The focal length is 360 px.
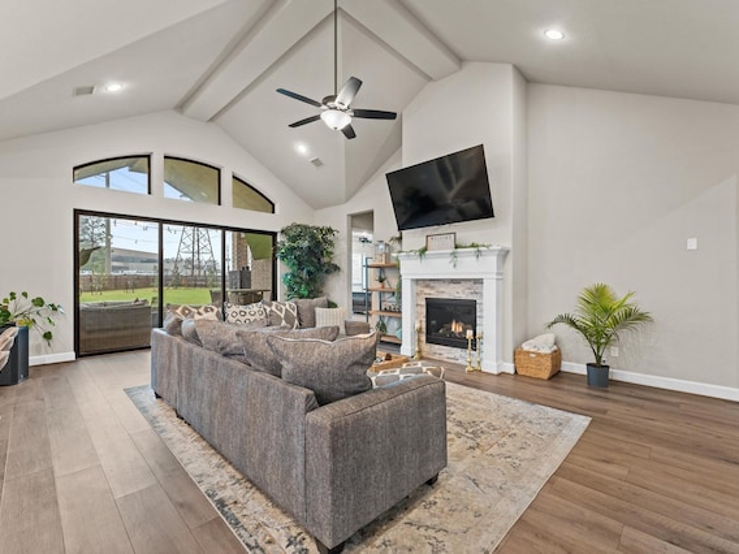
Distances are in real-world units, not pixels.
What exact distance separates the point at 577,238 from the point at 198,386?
14.1ft

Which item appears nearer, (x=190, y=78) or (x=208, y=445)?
(x=208, y=445)

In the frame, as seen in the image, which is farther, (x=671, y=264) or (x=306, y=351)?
(x=671, y=264)

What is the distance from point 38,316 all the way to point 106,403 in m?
2.61

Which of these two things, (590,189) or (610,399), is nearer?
(610,399)

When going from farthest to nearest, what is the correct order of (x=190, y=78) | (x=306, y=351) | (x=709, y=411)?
(x=190, y=78), (x=709, y=411), (x=306, y=351)

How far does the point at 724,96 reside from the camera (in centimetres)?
330

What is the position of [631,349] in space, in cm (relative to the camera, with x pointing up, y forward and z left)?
(-80, 396, -292)

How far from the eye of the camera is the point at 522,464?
229 centimetres

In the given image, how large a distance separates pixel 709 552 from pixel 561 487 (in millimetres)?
628

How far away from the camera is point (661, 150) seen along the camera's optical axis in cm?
375

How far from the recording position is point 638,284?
3.91 metres

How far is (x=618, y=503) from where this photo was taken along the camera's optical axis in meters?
1.90

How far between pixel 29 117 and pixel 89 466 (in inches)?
167

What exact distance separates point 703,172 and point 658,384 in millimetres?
2208

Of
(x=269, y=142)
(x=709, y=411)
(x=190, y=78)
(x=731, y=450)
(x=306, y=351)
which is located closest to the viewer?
(x=306, y=351)

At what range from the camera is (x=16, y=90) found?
355 cm

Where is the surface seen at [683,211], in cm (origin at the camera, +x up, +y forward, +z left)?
(67, 363, -322)

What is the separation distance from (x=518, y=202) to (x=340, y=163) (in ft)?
10.6

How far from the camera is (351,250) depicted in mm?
7602

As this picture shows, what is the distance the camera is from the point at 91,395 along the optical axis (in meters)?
3.65

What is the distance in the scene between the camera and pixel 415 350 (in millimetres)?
5296

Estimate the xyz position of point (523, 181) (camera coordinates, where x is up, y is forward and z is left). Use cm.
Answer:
(123, 460, -199)
